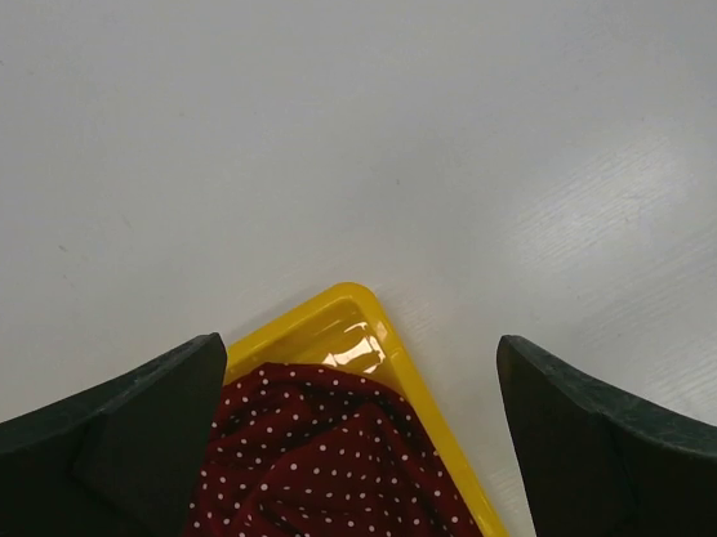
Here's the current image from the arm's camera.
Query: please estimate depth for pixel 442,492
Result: 29.7 cm
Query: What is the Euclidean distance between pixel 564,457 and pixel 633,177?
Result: 29.9 cm
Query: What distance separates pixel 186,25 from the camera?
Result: 41.5 cm
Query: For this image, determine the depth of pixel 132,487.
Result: 9.5 cm
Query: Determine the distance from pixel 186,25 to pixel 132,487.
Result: 40.9 cm
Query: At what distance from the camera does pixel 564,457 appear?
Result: 9.3 cm
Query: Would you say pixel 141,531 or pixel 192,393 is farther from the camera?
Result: pixel 192,393
